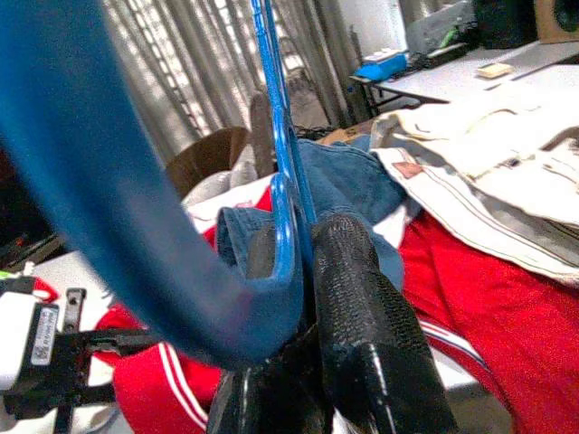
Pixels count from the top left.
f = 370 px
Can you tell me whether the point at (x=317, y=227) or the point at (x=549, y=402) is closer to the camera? point at (x=317, y=227)
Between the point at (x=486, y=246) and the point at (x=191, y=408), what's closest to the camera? point at (x=191, y=408)
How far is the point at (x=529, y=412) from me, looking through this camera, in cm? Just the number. 20.9
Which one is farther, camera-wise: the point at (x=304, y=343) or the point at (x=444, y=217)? point at (x=444, y=217)
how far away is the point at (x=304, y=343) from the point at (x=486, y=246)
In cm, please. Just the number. 28.7
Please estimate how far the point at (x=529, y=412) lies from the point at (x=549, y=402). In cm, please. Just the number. 1.2
